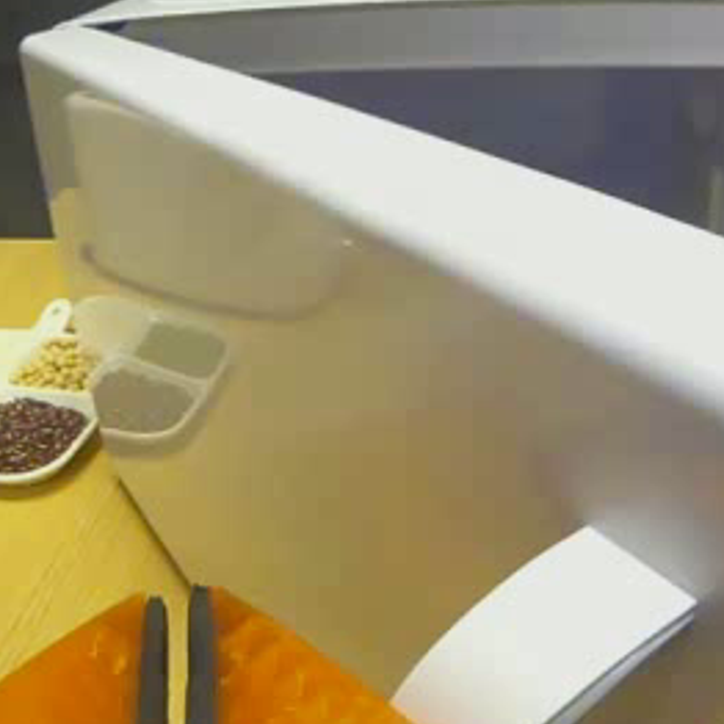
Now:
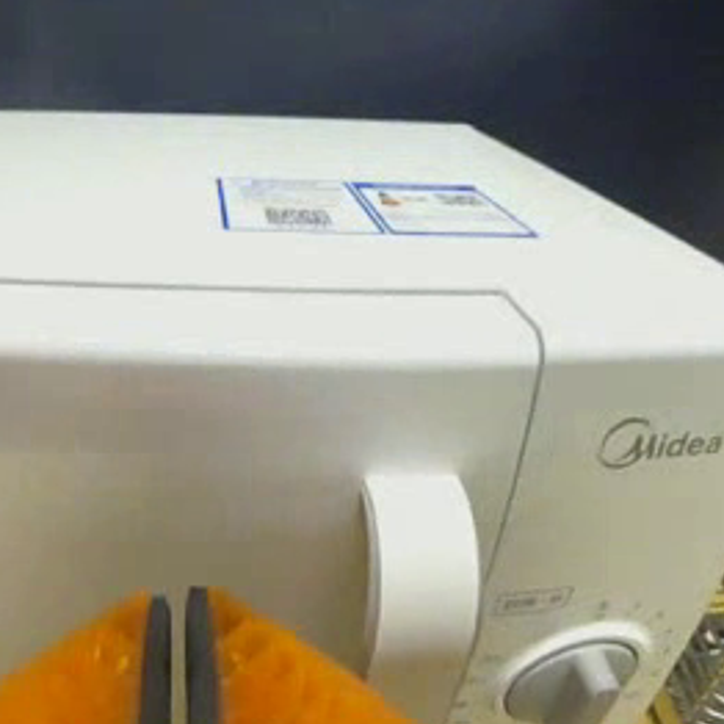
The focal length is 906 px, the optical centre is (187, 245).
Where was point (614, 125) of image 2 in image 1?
out of view
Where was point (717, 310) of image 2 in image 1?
out of view
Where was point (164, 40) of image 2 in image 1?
out of view
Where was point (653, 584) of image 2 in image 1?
out of view
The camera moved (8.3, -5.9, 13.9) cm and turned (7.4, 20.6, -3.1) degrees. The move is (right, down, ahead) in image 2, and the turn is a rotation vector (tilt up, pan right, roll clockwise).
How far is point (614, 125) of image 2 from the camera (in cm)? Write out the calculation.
Match in image 1: out of view, so can't triangulate
Depth by eye ≈ 52.6 cm
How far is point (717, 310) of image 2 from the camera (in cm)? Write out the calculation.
Match in image 1: out of view, so can't triangulate
Depth by eye ≈ 16.8 cm
